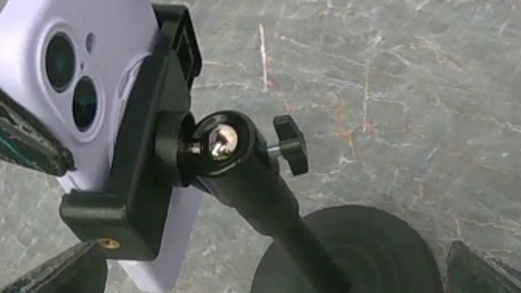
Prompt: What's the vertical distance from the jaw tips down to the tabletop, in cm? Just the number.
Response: 20.2

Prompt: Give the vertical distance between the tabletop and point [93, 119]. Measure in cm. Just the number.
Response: 21.3

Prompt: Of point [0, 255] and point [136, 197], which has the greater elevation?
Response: point [136, 197]

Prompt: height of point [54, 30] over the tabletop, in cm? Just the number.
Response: 24.1

